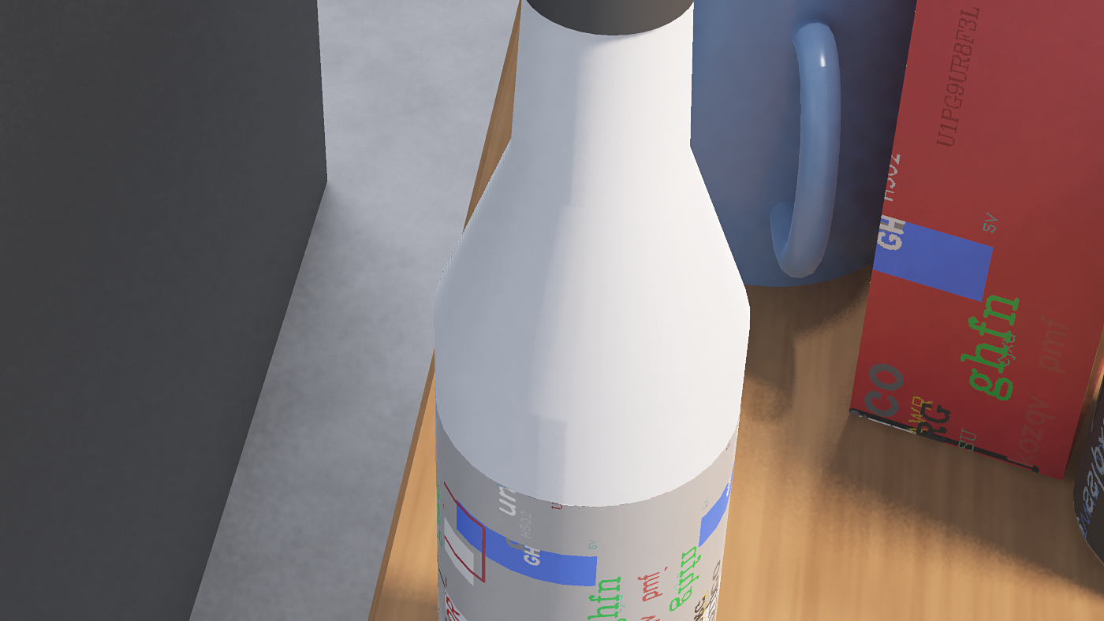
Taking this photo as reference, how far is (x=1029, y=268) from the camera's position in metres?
0.554

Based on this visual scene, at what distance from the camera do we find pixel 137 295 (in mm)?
1388

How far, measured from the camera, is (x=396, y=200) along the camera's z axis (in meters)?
1.948

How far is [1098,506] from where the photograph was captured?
1.852ft

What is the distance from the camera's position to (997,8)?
50.9 centimetres

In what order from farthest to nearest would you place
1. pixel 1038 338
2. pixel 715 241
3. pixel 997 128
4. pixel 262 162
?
pixel 262 162 > pixel 1038 338 > pixel 997 128 > pixel 715 241

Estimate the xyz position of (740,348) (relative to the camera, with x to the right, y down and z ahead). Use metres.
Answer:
(0.035, 0.007, 0.432)

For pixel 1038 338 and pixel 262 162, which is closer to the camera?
pixel 1038 338

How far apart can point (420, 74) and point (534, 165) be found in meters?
1.683

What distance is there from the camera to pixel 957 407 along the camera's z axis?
0.593 meters

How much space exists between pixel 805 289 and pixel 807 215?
6.9cm

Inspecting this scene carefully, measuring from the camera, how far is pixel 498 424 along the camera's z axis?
0.427 meters

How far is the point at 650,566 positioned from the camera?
451mm

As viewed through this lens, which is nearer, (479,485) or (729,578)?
(479,485)

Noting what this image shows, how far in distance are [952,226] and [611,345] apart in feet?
0.551

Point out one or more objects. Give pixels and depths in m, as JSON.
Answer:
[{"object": "mug", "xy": [763, 124], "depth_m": 0.607}]

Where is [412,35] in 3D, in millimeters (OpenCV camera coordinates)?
(-127, -251, 2112)

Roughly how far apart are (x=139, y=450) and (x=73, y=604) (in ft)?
0.456
